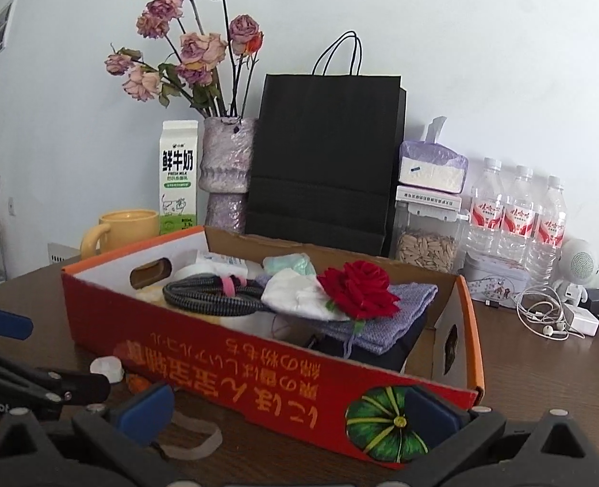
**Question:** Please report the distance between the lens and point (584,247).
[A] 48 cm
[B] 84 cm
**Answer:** A

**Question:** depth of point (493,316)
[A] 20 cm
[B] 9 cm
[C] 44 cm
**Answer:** C

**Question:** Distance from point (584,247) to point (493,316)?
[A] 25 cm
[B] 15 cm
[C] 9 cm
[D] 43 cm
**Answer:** A

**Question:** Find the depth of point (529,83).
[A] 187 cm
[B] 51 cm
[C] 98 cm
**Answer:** B

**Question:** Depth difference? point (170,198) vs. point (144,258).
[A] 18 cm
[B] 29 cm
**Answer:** B

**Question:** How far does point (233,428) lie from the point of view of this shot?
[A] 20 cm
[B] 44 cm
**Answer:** A

